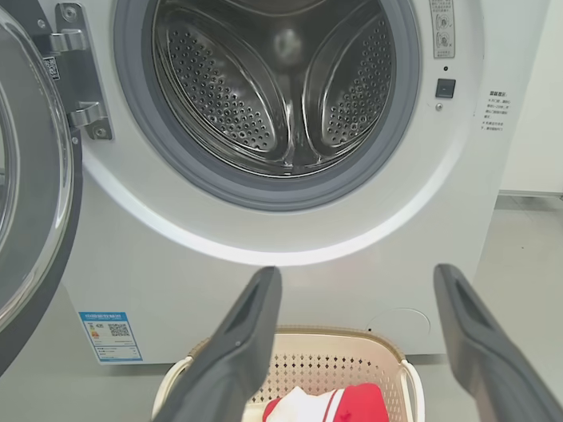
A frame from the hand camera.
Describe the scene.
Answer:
A white front-loading washing machine stands with its round door open to the left, showing an empty-looking metal drum with perforated sections. Below it is a cream basket holding red and white fabric. Two dark gripper fingers reach in from the bottom of the view.
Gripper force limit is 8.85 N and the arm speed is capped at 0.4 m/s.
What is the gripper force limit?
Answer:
The gripper force limit is 8.85 N.
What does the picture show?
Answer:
It shows an open front-loading washing machine with a basket of red and white fabric in front of it, seen between two gripper fingers.
What's the spatial distance between the spot at (x=160, y=207) and the basket at pixel (x=319, y=337)?
Answer:
about 270 mm
depth from camera for the spot at (x=37, y=7)
Answer:
about 393 mm
Please report the distance between the lens and the basket at pixel (x=319, y=337).
Answer:
about 531 mm
What depth would a depth sensor at the camera report for the spot at (x=212, y=314)?
Answer:
about 602 mm
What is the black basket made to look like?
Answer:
The basket is cream rather than black, with small holes in its side.
